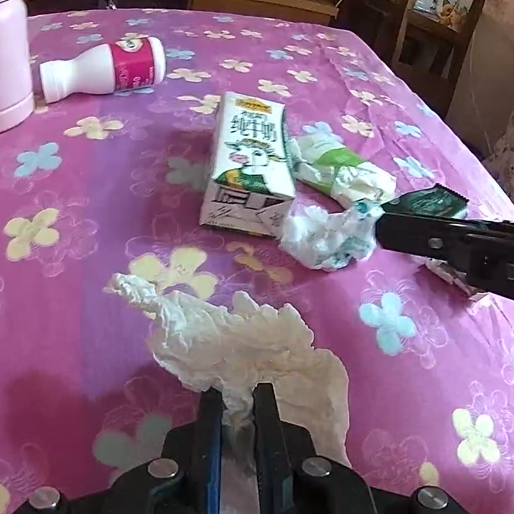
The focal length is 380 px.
I need the width of the milk carton at (250, 192). Report lengths in cm.
4.6 centimetres
Find the real distance, not the image one, between the milk carton at (250, 192) and the small bottle at (127, 65). Report lengths in cm.
They're about 18.8 centimetres apart.
Ranking the white tissue at (323, 240) and the small bottle at (127, 65) by distance from the camera, which comes out farther?
The small bottle is farther.
How far is the milk carton at (250, 192) from where the picture was taken? Report lengths in cm.
19.5 centimetres from the camera.
